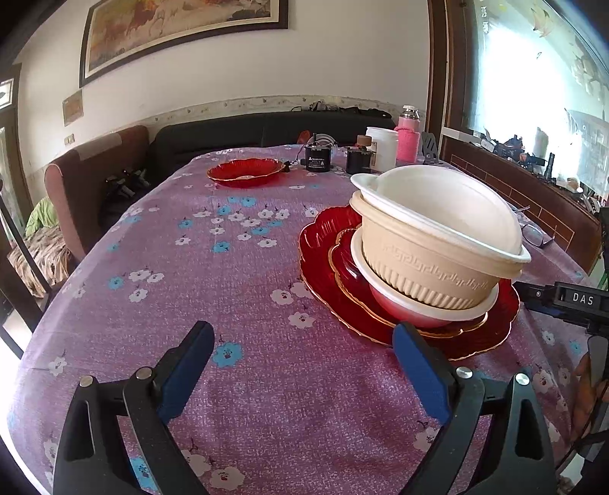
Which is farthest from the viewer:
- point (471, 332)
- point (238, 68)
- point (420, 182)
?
point (238, 68)

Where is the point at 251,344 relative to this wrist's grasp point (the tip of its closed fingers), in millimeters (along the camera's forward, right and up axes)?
(32, -39, -30)

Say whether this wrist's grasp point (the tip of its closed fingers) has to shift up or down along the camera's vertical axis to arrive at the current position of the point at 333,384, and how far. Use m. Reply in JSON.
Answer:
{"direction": "down", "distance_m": 0.050}

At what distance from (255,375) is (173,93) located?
2.021 metres

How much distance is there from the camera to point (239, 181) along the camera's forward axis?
40.8cm

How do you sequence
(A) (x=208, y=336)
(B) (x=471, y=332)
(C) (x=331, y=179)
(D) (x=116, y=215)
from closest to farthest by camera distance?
1. (A) (x=208, y=336)
2. (B) (x=471, y=332)
3. (C) (x=331, y=179)
4. (D) (x=116, y=215)

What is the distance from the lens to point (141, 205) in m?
0.347

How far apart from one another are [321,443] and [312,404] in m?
0.028

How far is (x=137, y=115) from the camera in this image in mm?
1296

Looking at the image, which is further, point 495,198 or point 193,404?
point 495,198

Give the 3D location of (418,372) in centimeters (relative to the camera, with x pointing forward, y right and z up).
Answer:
(7.8, 4.6, -4.7)

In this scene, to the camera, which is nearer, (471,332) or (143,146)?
(471,332)

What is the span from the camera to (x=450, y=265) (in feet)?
0.354

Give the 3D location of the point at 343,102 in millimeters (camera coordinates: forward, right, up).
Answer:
(1528, 313, 1207)

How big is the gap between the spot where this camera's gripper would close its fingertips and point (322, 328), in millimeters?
53

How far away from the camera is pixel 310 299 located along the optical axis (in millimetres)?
202

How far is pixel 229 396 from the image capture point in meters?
0.127

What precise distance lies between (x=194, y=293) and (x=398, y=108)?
2.084 m

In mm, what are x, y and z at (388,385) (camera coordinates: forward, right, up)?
(134, 57, -88)

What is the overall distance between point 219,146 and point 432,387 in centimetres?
166.5

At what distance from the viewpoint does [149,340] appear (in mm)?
150

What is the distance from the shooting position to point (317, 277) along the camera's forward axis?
0.174 meters

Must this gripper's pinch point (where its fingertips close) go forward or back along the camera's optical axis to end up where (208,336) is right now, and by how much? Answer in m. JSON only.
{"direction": "back", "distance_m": 0.030}

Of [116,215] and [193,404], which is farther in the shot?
[116,215]

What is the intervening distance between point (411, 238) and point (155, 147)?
181.6 cm

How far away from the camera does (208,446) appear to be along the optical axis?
96 millimetres

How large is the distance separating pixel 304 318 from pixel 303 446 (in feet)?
0.331
